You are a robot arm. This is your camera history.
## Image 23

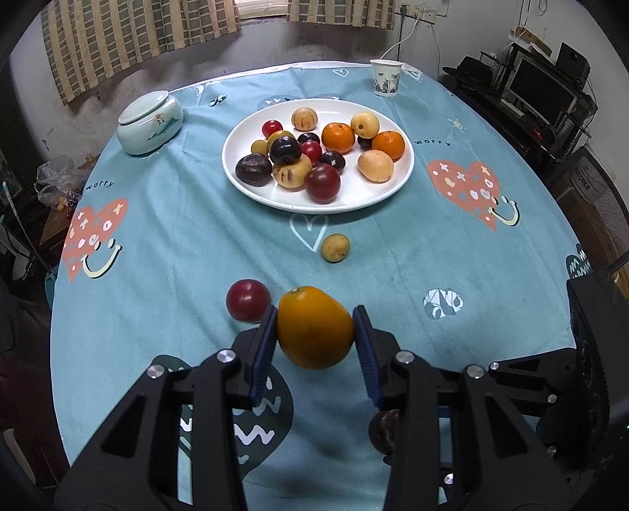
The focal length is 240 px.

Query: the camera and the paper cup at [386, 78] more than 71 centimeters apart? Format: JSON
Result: {"estimate": false}
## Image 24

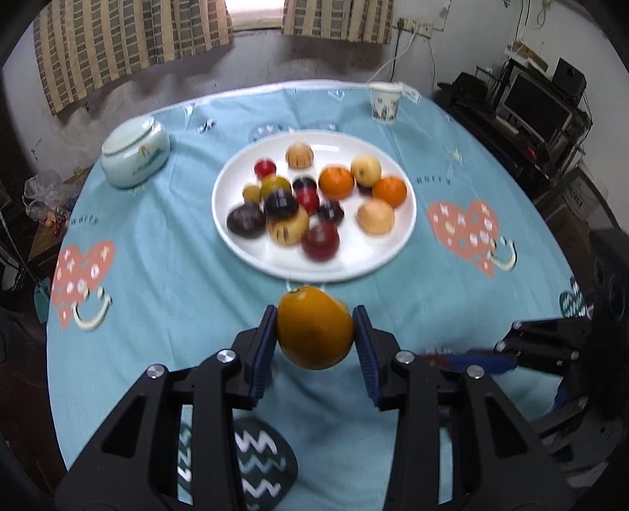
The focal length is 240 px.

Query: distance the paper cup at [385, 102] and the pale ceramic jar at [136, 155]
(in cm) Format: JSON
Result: {"estimate_cm": 46}
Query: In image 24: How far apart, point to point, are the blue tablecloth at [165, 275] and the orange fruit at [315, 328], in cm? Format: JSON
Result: {"estimate_cm": 22}
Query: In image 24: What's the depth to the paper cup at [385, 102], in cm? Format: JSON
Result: {"estimate_cm": 40}
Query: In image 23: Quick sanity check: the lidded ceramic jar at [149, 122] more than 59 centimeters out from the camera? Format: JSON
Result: {"estimate": false}
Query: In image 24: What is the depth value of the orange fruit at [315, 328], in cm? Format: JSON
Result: {"estimate_cm": 10}
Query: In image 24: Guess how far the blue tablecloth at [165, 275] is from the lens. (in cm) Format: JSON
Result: {"estimate_cm": 24}
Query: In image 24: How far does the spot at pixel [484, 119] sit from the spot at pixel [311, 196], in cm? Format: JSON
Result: {"estimate_cm": 110}
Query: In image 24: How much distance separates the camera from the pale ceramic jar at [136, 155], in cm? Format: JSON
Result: {"estimate_cm": 28}
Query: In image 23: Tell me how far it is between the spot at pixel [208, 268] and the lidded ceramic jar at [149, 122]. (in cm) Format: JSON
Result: {"estimate_cm": 29}
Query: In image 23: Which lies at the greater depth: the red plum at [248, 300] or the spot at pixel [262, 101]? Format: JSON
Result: {"estimate": "spot at pixel [262, 101]"}
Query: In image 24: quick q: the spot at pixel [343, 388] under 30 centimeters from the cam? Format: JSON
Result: {"estimate": true}
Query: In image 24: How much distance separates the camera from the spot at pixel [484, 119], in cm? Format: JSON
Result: {"estimate_cm": 80}
